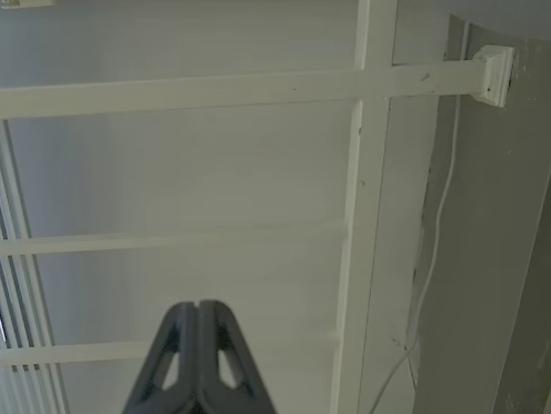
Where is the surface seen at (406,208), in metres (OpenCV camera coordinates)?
(0.233, 0.007, 1.053)

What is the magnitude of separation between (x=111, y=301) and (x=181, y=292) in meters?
0.142

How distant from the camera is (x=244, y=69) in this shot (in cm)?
94.3

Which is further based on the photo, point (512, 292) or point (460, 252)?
point (460, 252)

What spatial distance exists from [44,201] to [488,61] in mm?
724

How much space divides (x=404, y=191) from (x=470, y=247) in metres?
0.215

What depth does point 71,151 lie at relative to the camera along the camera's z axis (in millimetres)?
932

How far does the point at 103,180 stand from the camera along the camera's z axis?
95.8cm

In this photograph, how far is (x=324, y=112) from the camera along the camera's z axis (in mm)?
988

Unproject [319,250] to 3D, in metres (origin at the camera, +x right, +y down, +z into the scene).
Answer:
(0.082, 0.086, 1.074)

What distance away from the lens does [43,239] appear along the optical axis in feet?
2.427

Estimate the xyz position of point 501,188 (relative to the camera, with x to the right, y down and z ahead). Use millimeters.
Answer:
(288, -20, 771)

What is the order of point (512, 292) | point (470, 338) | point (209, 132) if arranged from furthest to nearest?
point (209, 132) → point (470, 338) → point (512, 292)

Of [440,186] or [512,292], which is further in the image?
[440,186]

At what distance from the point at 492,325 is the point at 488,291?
48mm

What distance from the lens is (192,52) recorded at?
3.016 ft

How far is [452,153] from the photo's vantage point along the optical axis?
2.922 ft

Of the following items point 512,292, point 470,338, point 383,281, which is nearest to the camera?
point 512,292

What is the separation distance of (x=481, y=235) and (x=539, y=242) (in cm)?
12.3

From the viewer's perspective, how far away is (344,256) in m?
0.828

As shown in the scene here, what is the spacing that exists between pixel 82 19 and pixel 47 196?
12.09 inches

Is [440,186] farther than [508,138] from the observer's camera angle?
Yes

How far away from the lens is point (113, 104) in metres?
0.688
